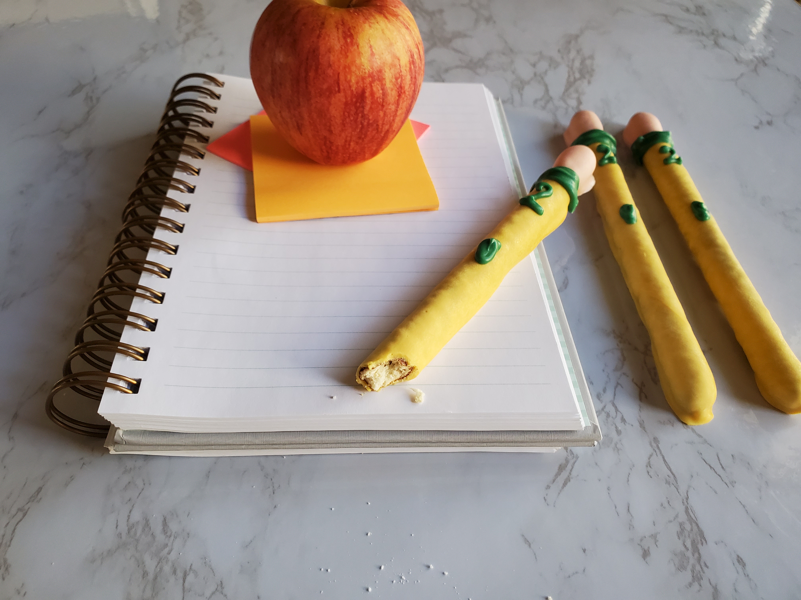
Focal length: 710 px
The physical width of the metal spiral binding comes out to 22 mm.
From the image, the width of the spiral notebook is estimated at 162 mm.
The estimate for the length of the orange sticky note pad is 73 mm.
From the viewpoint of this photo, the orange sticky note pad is 287 mm away.
